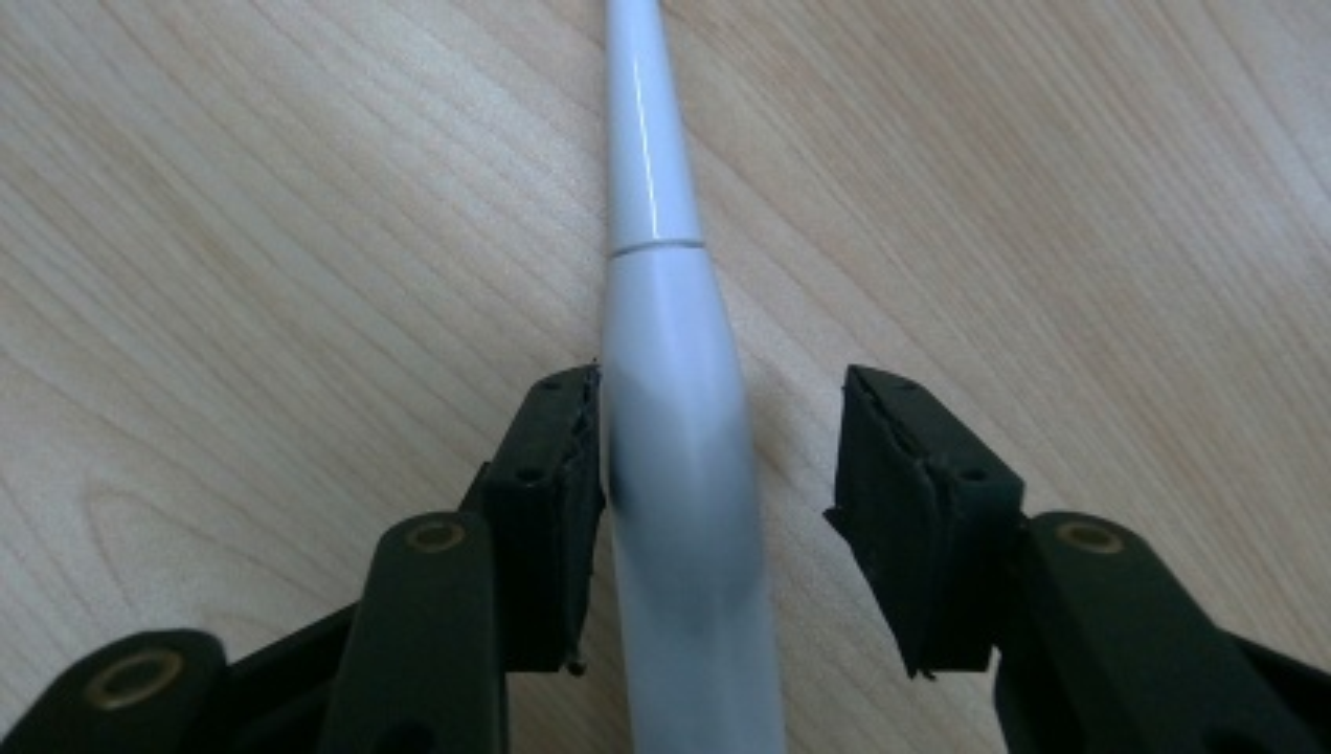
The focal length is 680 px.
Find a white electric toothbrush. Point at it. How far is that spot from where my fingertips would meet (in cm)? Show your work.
Where the fingertips would meet: at (718, 416), depth ≈ 11.2 cm
White electric toothbrush: at (676, 457), depth ≈ 8.9 cm
Forward = object depth − fingertip depth = 8.9 − 11.2 = -2.3 cm
Right of the fingertips ≈ -0.7 cm
Down from the fingertips ≈ 0.4 cm
Total distance = √(forward² + right² + down²) = √((-2.3)² + (-0.7)² + 0.4²) = 2.4 cm
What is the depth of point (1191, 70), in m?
0.14
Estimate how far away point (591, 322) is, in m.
0.12
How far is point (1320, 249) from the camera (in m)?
0.14
